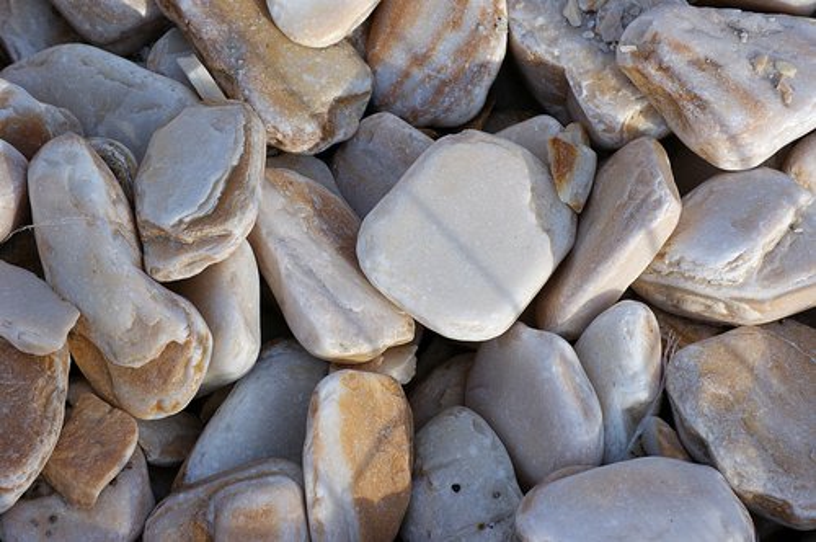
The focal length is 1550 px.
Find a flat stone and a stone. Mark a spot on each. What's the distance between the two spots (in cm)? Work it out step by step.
Flat stone: pixel (467, 235), depth ~ 48.1 cm
Stone: pixel (113, 275), depth ~ 46.0 cm
Gap across the image ~ 10.7 cm
Depth gap = 48.1 - 46.0 = 2.1 cm
Straight-line distance = sqrt(gap across the image**2 + depth gap**2) = sqrt(10.7**2 + 2.1**2) = 10.9 cm
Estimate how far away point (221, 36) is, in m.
0.516
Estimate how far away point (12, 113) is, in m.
0.491
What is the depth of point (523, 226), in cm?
48.5
